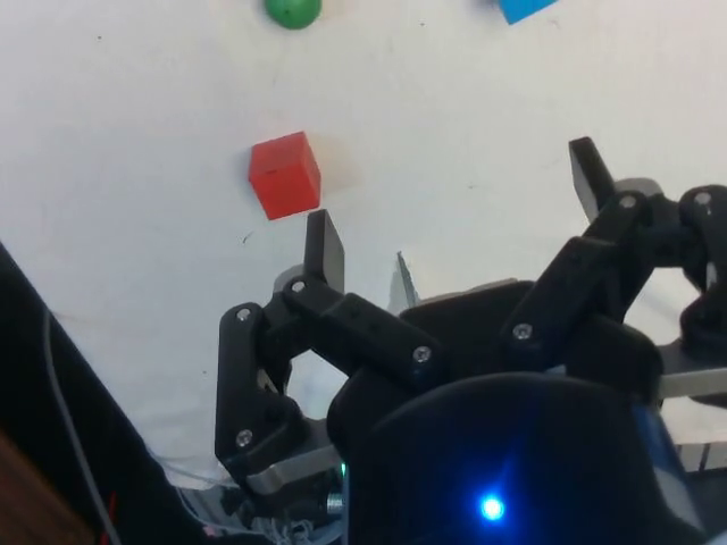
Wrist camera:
distance camera to the red block at pixel (285, 174) (m) = 0.579
range to the white cloth at pixel (477, 102) (m) = 0.598
measured depth of the surface at (172, 526) (m) = 1.163
the surface at (93, 139) camera depth (m) = 0.608
distance camera to the surface at (208, 159) (m) = 0.626
the surface at (272, 216) observed depth (m) = 0.609
